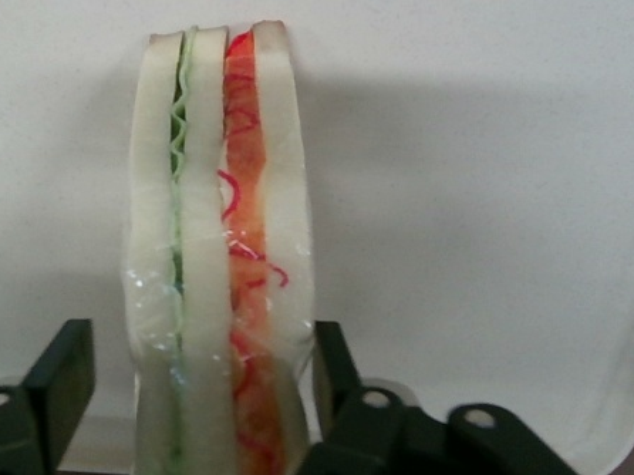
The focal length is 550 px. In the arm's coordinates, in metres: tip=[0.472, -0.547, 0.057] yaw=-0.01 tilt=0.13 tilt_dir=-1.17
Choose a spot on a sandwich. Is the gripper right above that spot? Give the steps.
Sandwich: at (213, 300)
Spot straight below the gripper: (205, 341)
Offset right in the image: about 0.003 m
Offset up in the image: about 0.026 m
Image right, in the arm's axes = (cos(yaw), sin(yaw)) = (cos(-0.01), sin(-0.01)) = (1.000, -0.010)
Image up, in the arm's axes = (-sin(yaw), cos(yaw)) = (0.010, 1.000)
Move = offset right * image right + offset up * image up = 0.003 * (1.000, -0.010) + 0.026 * (0.010, 1.000) = (0.003, 0.026) m
New position = tip + move = (0.472, -0.547) + (0.003, 0.026) = (0.475, -0.521) m
Length of the move = sqrt(0.003^2 + 0.026^2) = 0.026 m
Lined up (within 0.02 m)? 0.026 >= 0.02, so no
